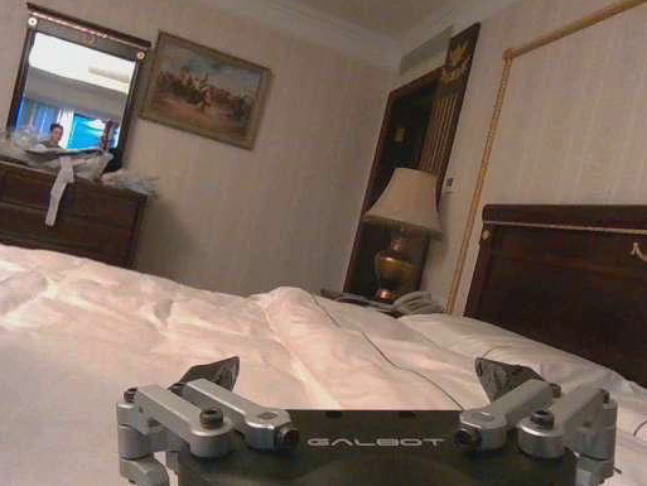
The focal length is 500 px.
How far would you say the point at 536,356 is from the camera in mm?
1439

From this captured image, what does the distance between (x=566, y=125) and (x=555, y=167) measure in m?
0.175

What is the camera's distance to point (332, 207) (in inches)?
156.08

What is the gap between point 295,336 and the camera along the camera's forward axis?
1.174 metres

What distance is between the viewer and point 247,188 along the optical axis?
147.98 inches

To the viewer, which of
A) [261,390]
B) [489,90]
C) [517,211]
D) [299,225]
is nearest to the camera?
[261,390]

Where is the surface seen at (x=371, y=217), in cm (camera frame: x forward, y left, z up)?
(265.9, -25.7, 13.4)

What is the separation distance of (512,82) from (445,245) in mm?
889

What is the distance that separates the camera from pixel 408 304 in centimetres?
238.2

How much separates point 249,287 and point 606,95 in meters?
2.724

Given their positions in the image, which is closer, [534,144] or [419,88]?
[534,144]

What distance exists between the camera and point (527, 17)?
2427 millimetres

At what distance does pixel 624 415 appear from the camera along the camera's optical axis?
0.965 m

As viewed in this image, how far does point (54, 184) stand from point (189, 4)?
1.623m

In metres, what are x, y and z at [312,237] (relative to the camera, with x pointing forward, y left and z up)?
(3.938, 0.090, 0.038)

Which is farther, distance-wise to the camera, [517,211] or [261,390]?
[517,211]

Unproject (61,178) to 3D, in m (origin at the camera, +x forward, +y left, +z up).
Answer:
(2.894, 1.523, 0.373)

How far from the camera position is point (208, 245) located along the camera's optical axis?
370.8cm

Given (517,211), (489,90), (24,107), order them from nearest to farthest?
(517,211) → (489,90) → (24,107)

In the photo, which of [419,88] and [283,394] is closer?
[283,394]

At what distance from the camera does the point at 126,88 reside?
341.4 centimetres

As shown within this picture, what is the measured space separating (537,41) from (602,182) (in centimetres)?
90.0

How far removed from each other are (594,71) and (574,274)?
832 mm
